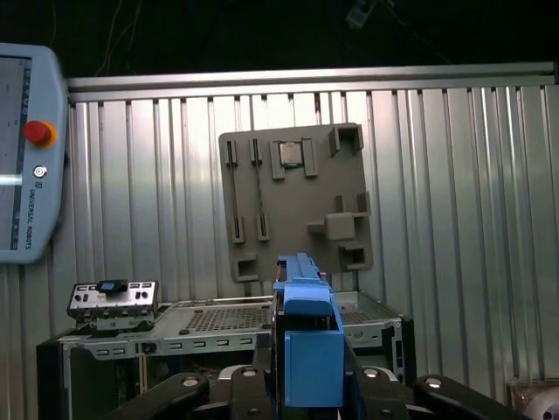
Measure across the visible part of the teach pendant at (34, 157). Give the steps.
Actual size ≈ 29.3 cm
Opposite edges: (34, 45), (34, 262)
Apparent size = 262 - 45 = 217 px
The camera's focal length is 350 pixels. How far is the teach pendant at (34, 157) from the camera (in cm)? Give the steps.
Depth = focal length * actual size / apparent size = 350 * 29.3 / 217 = 47.3 cm
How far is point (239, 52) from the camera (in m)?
1.292
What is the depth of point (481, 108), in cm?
52.6
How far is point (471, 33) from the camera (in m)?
1.311
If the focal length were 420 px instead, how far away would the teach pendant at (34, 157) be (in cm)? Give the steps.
Depth = focal length * actual size / apparent size = 420 * 29.3 / 217 = 56.7 cm
